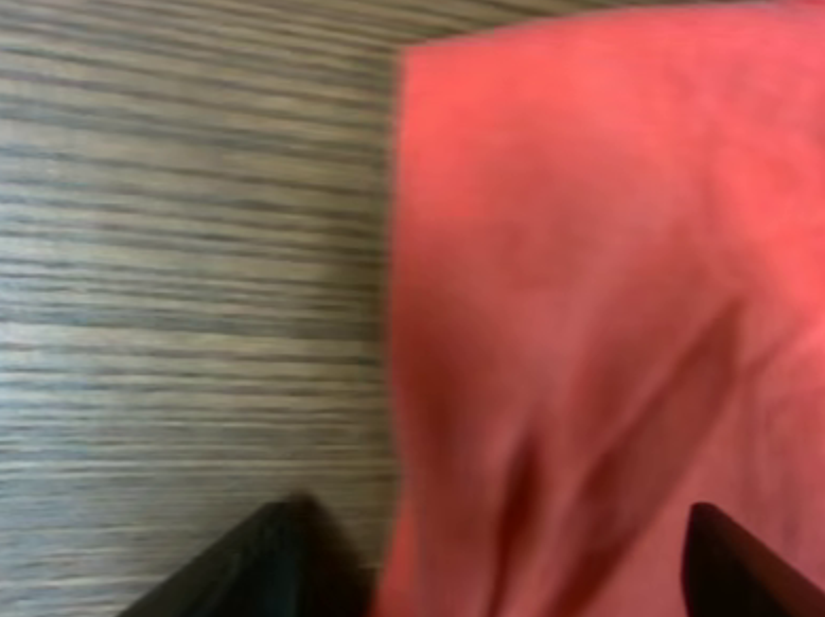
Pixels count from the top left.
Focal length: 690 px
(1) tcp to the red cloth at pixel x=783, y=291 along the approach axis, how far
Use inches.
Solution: 1.8
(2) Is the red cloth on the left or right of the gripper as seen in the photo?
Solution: right
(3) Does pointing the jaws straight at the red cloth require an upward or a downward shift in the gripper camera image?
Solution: up
